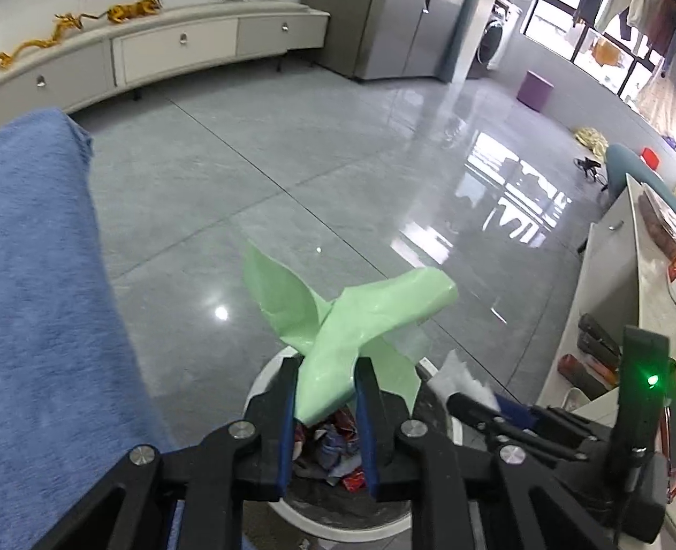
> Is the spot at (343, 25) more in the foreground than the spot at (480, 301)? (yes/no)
No
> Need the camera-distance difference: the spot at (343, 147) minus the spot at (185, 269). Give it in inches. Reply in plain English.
The spot at (343, 147) is more remote from the camera than the spot at (185, 269) by 18in.
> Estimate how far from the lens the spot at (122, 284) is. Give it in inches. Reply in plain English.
The camera's distance to the spot at (122, 284) comes out to 25in.
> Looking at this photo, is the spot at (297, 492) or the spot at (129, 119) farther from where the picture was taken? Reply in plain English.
Of the spot at (297, 492) and the spot at (129, 119), the more distant from the viewpoint is the spot at (129, 119).
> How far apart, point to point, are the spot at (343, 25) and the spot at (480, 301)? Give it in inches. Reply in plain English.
The vector from the spot at (343, 25) to the spot at (480, 301) has a length of 64in.
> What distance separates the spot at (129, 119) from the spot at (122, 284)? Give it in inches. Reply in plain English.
distance from the spot at (129, 119) to the spot at (122, 284) is roughly 35in
